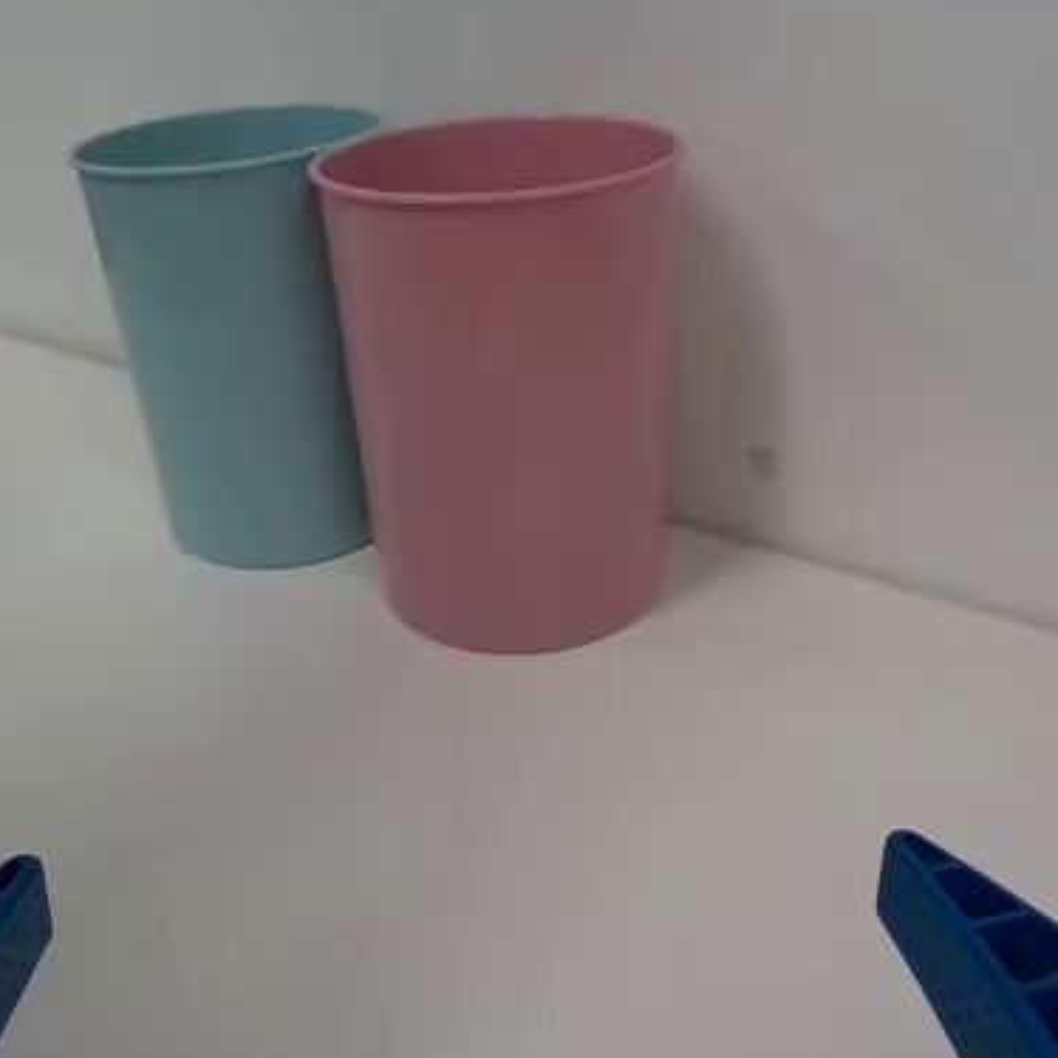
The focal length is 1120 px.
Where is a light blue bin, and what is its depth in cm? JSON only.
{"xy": [230, 357], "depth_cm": 55.4}
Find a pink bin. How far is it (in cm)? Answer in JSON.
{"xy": [513, 397], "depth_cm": 46.9}
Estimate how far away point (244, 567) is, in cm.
62.3
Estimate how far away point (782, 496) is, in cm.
58.7
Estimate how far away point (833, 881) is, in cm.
40.5
